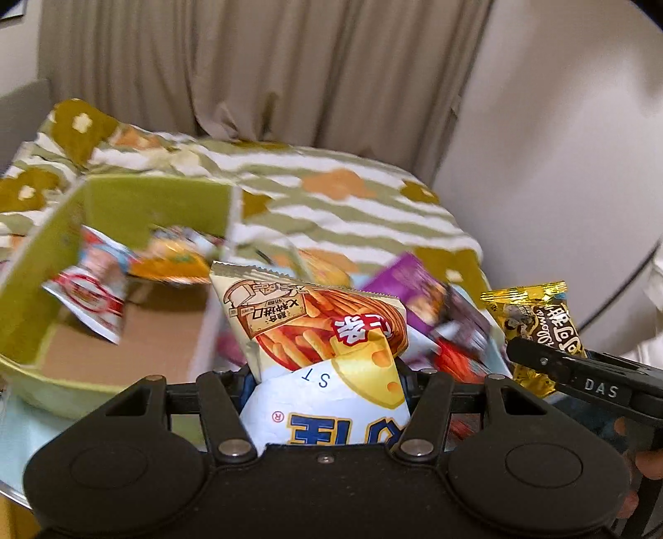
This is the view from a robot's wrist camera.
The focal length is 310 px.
### Could you tell me how far apart point (330, 64) and point (259, 120) really are?
404mm

### How far would I have to move to get from point (142, 157) to point (326, 82) in a straight line?
838mm

### Where along the depth axis is point (142, 157), counting from the camera?
886mm

### Nearer to camera: point (473, 226), or point (422, 342)?
point (422, 342)

### Under 2000mm from the camera, point (330, 64)? Return a boolean.
true

### Do you think point (326, 82) or point (576, 254) is closer to the camera?
point (576, 254)

